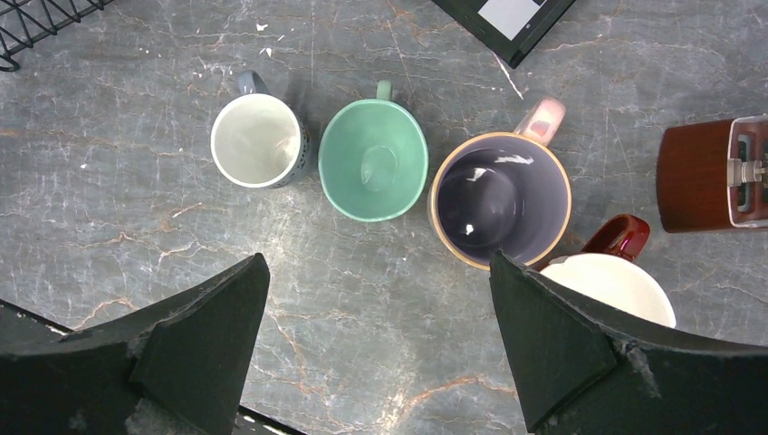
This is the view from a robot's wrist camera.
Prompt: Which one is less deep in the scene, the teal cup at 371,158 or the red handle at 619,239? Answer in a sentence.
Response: Measured from the camera, the closer of the teal cup at 371,158 and the red handle at 619,239 is the red handle.

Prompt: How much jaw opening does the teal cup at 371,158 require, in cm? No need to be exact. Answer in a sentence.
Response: The span of the teal cup at 371,158 from edge to edge is 9 centimeters.

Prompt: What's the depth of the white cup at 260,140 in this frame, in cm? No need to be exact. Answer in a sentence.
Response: The z-distance from the camera to the white cup at 260,140 is 33 centimeters.

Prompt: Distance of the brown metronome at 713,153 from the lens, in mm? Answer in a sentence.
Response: Seen from the camera, the brown metronome at 713,153 lies at a depth of 288 millimeters.

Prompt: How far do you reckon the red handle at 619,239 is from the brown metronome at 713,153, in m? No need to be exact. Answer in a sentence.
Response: The red handle at 619,239 and the brown metronome at 713,153 sit about 0.10 meters from each other.

